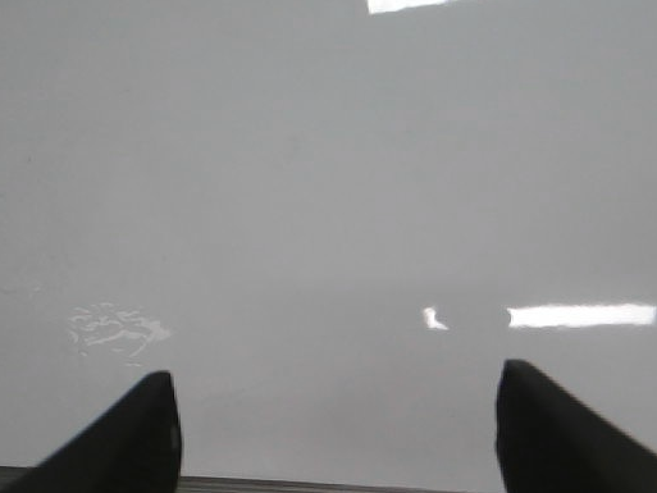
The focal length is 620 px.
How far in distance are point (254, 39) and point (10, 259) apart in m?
0.218

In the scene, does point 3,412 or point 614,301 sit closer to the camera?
point 614,301

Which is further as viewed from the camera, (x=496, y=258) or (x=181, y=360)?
(x=181, y=360)

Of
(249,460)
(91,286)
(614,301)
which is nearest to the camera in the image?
(614,301)

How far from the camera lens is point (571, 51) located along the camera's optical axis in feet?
1.126

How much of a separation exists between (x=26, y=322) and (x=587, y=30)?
0.386 m

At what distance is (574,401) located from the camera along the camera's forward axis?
9.5cm

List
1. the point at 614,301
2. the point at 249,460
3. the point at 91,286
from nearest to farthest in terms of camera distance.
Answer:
the point at 614,301 → the point at 249,460 → the point at 91,286

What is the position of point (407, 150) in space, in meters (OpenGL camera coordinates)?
(0.046, 0.056, -0.364)

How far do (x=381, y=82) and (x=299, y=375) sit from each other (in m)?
0.180

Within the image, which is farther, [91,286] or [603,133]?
[91,286]

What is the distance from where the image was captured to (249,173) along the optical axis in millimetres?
388

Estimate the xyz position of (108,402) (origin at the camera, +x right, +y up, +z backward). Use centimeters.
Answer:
(-13.8, -9.8, -39.9)

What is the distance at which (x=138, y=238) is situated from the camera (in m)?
0.403

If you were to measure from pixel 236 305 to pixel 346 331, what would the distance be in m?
0.070

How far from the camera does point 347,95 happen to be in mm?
375

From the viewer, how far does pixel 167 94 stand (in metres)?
0.405

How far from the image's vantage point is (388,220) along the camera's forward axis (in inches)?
14.34

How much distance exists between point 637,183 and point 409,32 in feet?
0.501

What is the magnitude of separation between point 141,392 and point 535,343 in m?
0.278

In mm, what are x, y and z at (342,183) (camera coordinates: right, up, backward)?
(8, 37, -372)

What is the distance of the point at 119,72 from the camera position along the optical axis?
414mm

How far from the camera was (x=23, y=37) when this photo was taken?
436mm
